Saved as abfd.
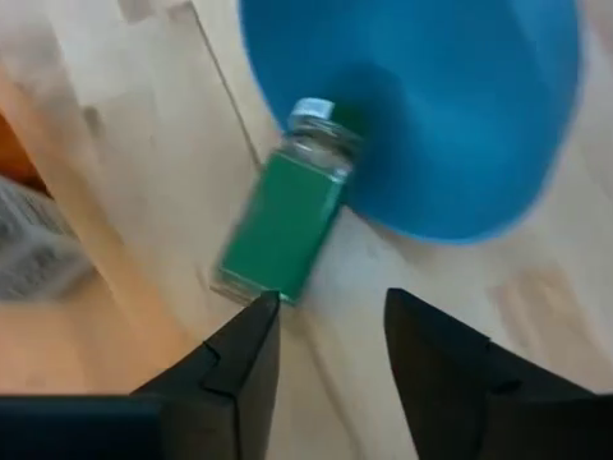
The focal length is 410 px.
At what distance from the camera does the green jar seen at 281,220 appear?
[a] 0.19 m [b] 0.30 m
[a]

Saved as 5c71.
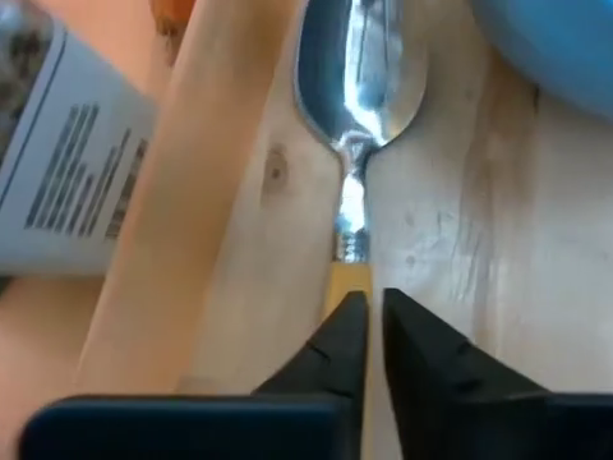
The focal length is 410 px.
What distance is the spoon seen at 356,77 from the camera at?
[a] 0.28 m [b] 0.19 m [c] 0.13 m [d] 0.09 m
[c]

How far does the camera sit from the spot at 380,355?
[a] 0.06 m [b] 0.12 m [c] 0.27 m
[b]

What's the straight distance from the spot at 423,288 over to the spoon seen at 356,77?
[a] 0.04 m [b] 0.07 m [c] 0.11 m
[b]

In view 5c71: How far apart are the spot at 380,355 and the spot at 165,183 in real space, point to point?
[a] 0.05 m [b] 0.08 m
[b]

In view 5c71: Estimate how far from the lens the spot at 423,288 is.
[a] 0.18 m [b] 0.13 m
[b]

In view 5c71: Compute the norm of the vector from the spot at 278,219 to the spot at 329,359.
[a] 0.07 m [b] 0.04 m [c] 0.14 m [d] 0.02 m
[a]

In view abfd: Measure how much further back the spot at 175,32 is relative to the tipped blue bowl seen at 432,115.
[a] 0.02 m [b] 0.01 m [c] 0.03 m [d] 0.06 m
[c]

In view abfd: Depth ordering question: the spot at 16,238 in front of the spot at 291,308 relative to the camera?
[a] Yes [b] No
[a]

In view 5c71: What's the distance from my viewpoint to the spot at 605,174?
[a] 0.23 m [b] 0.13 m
[b]

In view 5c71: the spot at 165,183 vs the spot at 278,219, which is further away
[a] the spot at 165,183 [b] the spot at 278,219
[b]

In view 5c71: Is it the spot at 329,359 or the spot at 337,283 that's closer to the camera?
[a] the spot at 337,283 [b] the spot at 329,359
[b]

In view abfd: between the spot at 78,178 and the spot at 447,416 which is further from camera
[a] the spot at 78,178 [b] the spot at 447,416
[a]

